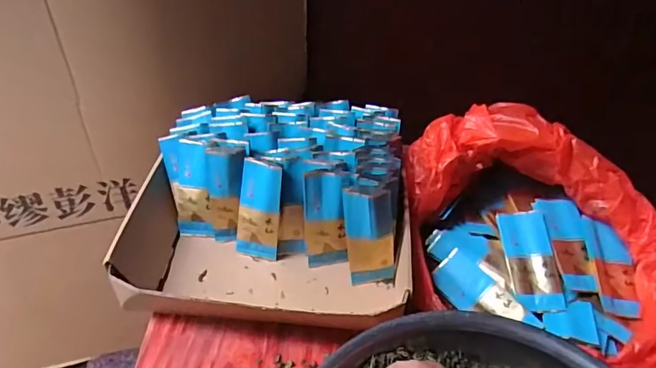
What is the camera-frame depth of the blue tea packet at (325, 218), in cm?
56.4
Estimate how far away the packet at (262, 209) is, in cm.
57.4
